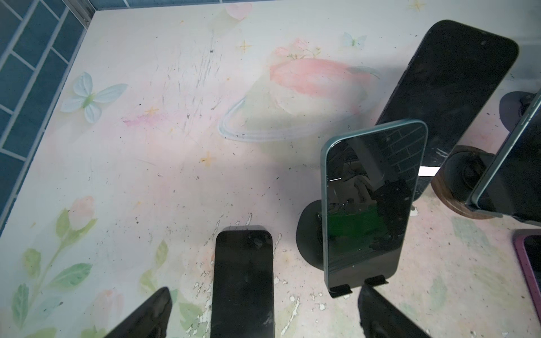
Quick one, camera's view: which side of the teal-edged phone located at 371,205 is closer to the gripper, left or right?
Left.
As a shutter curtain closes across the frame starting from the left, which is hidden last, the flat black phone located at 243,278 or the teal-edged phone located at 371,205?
The teal-edged phone.
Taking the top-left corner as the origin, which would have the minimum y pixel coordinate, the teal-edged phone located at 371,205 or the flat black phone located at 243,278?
The teal-edged phone.
